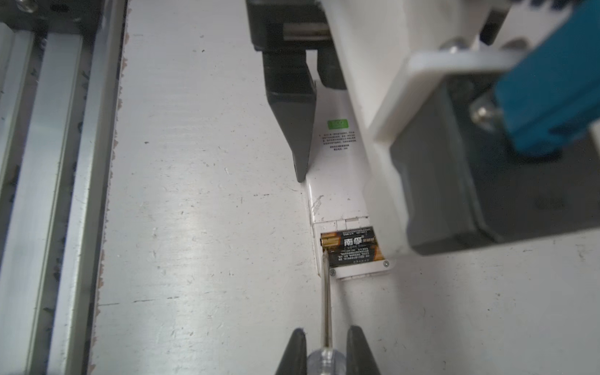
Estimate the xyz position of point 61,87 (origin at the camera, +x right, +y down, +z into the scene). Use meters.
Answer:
(-0.168, -0.065, 0.190)

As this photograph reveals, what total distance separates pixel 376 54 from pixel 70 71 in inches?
9.03

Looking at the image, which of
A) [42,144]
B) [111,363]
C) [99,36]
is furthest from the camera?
[99,36]

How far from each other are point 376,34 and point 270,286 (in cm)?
14.0

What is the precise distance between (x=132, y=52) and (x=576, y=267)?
1.282ft

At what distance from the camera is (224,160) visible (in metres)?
0.183

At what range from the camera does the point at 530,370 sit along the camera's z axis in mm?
153

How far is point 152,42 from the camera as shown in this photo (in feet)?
0.688

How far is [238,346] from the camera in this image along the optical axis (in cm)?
14.5

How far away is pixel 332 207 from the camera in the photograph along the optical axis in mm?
163

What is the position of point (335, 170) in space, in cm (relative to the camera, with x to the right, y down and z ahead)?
(2.7, -1.0, 17.3)

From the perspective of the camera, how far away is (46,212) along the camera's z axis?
0.532 ft

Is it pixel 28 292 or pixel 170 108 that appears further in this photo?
pixel 170 108

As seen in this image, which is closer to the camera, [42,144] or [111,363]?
[111,363]

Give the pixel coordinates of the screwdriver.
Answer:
(326, 302)

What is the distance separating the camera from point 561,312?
16.8cm

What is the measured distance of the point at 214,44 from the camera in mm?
215

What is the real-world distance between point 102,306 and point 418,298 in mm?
200
